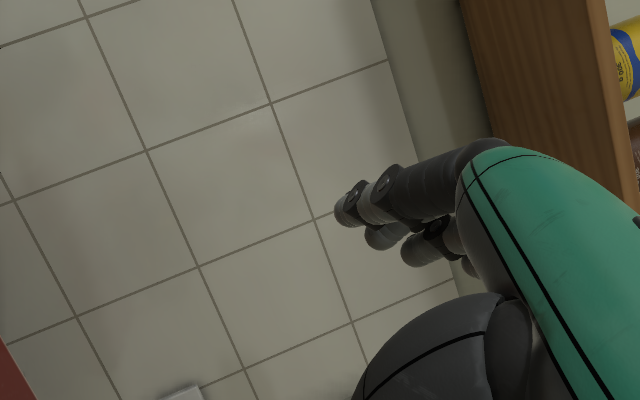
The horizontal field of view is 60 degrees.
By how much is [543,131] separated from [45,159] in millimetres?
535

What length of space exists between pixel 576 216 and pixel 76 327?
25.93 inches

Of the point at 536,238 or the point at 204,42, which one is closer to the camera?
the point at 536,238

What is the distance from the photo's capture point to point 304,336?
2.349 ft

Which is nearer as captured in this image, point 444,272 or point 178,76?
point 178,76

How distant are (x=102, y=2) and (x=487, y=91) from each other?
17.56 inches

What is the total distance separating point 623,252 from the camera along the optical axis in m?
0.091

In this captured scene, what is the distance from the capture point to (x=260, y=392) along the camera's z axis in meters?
0.720

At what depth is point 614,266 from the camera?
0.288ft

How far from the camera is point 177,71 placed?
0.611 metres

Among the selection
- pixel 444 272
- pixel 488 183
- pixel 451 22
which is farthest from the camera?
pixel 444 272

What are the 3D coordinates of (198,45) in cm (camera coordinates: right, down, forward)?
(-13.3, -16.9, 61.0)

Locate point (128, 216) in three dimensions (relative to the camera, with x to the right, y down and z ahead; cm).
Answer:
(-21.9, 1.9, 63.5)

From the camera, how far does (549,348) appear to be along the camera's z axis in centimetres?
8.4

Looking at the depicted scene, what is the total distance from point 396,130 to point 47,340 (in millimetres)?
481

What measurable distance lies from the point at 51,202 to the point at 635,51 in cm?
60.4

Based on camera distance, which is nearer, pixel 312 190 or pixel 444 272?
pixel 312 190

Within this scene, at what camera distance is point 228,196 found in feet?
2.147

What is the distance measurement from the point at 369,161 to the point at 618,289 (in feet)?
1.973

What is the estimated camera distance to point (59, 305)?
2.103 ft

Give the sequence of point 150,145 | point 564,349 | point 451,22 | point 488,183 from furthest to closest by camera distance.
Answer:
point 451,22
point 150,145
point 488,183
point 564,349

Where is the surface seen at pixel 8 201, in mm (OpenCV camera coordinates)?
(-338, 2, 604)

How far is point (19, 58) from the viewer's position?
0.576 metres
